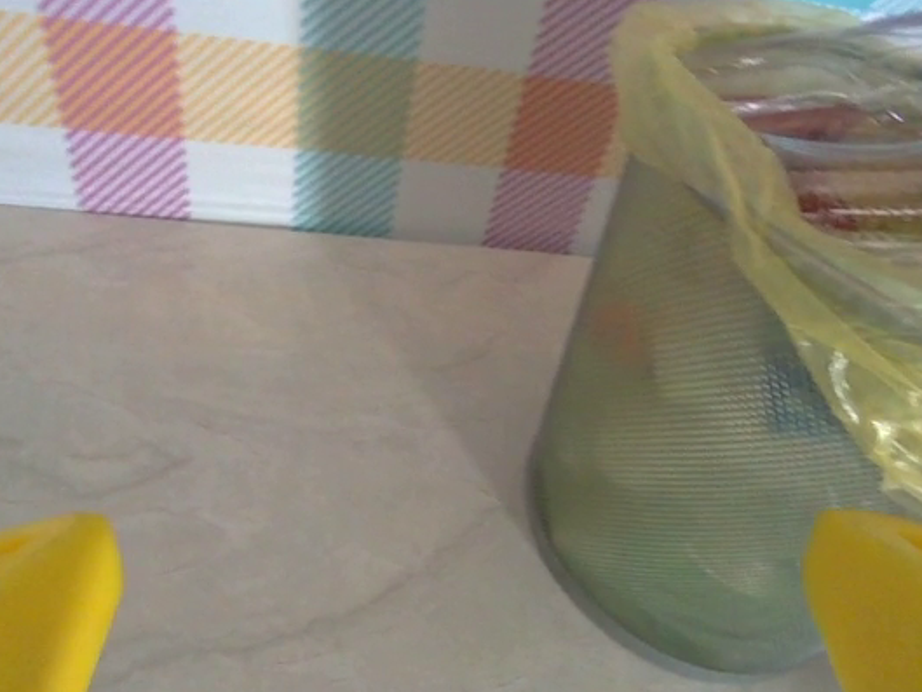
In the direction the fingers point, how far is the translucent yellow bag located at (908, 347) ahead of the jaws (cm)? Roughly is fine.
About 10 cm

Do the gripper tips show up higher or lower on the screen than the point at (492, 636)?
Higher

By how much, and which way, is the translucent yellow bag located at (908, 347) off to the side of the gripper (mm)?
Right: 130 mm

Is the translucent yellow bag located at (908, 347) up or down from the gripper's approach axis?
Down

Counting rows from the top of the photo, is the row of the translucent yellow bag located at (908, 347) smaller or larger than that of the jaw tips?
Smaller

